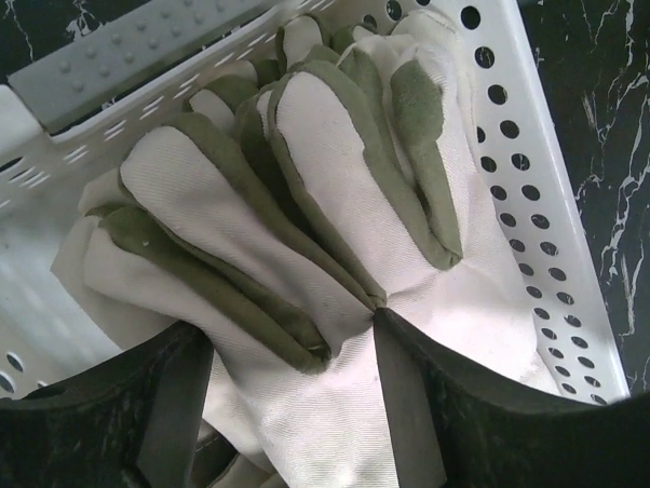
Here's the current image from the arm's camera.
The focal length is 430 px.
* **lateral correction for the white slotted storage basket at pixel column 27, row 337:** left
